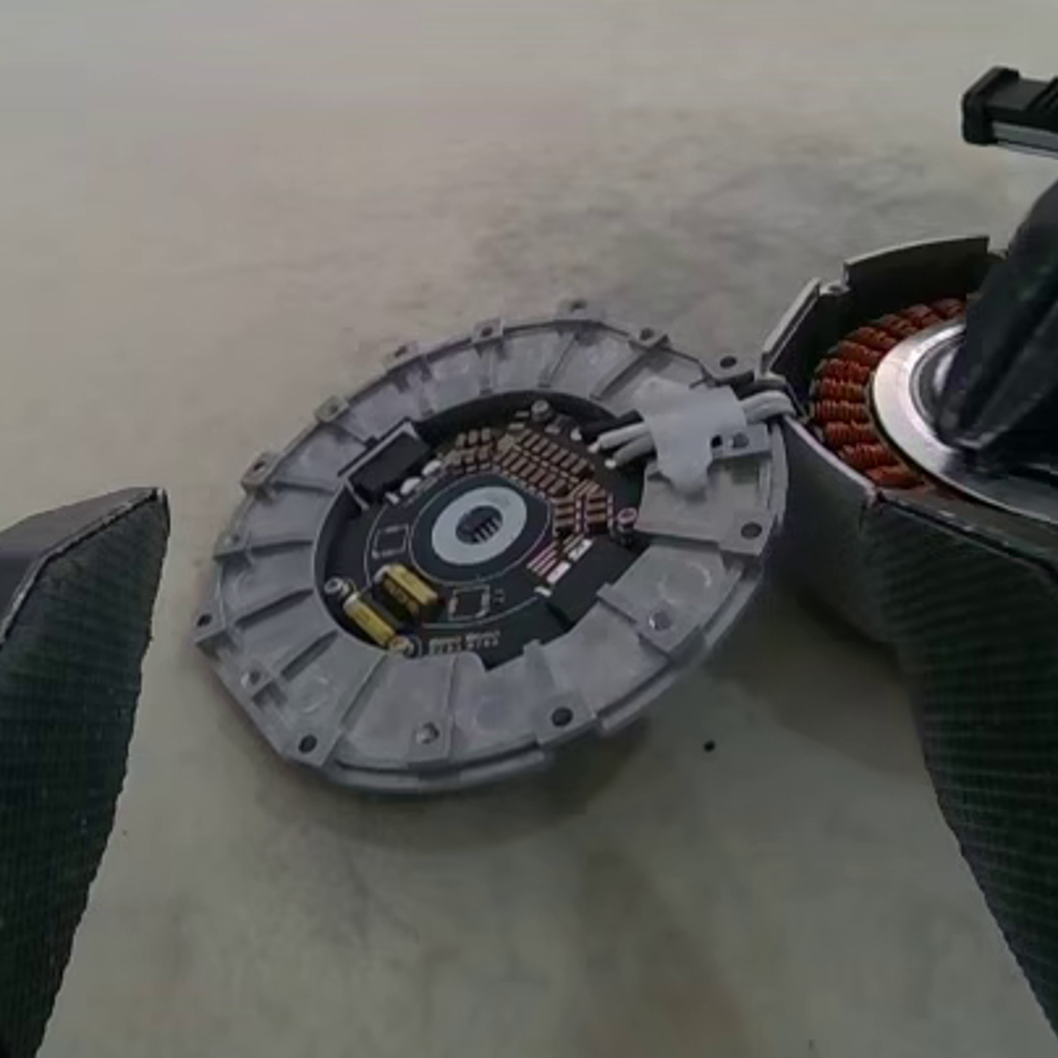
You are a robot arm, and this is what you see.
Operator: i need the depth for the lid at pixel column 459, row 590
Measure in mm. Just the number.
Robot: 158
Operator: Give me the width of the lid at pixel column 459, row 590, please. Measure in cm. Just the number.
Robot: 9.7
